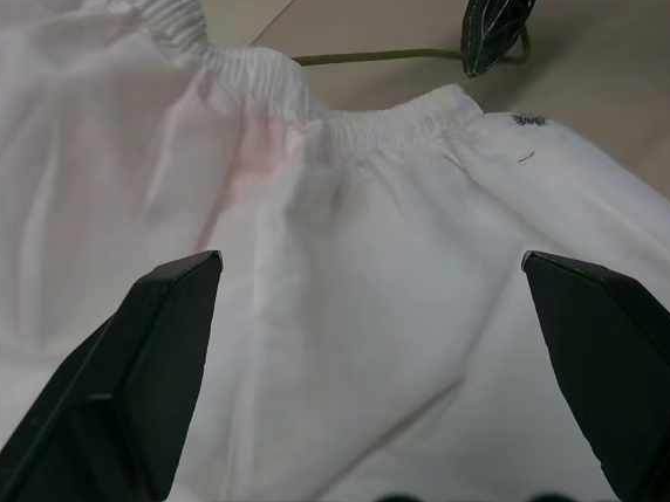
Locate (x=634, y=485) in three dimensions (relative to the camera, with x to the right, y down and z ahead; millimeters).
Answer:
(46, 36, 71)

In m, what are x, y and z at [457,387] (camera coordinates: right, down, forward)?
(0.044, 0.050, 0.168)

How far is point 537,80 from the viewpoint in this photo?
0.988ft

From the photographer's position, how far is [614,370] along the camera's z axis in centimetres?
7.6

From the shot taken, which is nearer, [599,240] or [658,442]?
[658,442]

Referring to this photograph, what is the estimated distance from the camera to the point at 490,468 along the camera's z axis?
0.491ft

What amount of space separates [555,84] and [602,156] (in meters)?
0.10

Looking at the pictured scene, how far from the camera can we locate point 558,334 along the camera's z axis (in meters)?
0.09

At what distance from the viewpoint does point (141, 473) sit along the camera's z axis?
0.07m

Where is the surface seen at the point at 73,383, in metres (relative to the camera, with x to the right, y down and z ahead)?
(-0.035, 0.018, 0.061)

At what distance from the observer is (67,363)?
65 millimetres

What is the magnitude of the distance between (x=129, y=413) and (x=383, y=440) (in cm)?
11.7

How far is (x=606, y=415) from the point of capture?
0.257 ft

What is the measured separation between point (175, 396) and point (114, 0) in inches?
5.74

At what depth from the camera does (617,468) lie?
2.95 inches

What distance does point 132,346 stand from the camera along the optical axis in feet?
0.21

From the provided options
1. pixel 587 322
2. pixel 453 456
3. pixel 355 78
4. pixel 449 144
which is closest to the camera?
pixel 587 322

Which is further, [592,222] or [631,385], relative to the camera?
[592,222]

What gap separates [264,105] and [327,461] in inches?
5.31

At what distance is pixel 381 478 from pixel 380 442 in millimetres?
11

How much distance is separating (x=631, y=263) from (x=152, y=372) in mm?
193

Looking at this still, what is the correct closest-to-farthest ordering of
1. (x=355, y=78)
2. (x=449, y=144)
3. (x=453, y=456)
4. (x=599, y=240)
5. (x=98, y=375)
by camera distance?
1. (x=98, y=375)
2. (x=453, y=456)
3. (x=599, y=240)
4. (x=449, y=144)
5. (x=355, y=78)

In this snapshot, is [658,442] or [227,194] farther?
[227,194]
